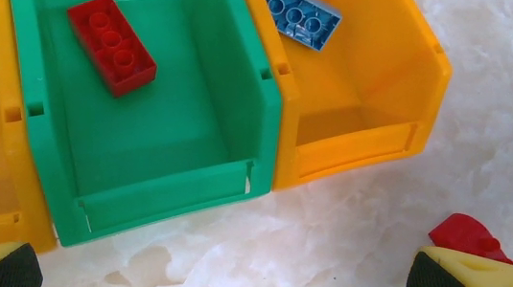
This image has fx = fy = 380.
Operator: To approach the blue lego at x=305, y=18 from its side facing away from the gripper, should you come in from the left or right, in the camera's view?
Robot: right
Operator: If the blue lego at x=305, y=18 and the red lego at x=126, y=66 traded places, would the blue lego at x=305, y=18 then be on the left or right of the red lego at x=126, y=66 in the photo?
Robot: left
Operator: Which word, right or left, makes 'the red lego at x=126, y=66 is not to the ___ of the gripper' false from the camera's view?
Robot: left
